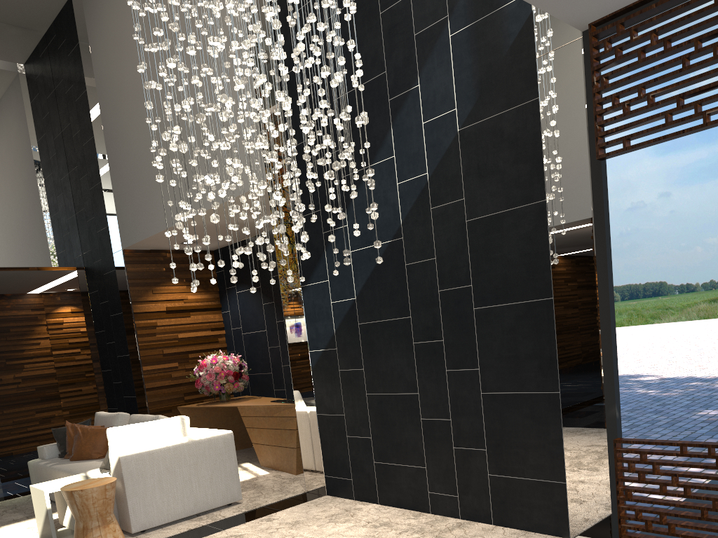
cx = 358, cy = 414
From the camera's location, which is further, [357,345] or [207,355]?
[207,355]

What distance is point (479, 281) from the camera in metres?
3.88

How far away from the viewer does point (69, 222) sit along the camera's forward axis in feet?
27.8

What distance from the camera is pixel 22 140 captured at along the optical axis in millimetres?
8065

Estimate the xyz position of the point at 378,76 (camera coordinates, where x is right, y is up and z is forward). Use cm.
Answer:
(13, 234, 420)

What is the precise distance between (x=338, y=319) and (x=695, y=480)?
284 cm

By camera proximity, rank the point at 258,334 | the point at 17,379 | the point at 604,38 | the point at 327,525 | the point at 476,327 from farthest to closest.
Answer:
the point at 17,379
the point at 258,334
the point at 327,525
the point at 476,327
the point at 604,38

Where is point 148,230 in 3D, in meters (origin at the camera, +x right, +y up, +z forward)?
(-2.44, 2.14, 7.03)

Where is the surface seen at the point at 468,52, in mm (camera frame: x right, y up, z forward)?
(661, 2196, 3666)

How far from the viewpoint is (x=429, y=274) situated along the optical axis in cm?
417

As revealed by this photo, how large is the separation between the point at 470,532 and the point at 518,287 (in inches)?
63.7

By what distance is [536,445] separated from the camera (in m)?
3.79

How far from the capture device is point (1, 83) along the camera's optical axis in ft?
25.9

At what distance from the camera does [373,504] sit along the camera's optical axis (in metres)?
4.95

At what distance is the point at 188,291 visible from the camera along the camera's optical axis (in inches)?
325

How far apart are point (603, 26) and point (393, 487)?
10.6 ft

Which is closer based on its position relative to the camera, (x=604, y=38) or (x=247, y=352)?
(x=604, y=38)

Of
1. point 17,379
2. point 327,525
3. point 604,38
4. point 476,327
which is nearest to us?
point 604,38

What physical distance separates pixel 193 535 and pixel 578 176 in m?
3.63

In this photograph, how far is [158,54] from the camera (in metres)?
6.23

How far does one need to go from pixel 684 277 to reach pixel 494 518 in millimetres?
1913

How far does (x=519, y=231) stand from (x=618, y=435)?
1.33 meters

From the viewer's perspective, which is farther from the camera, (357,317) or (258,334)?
(258,334)
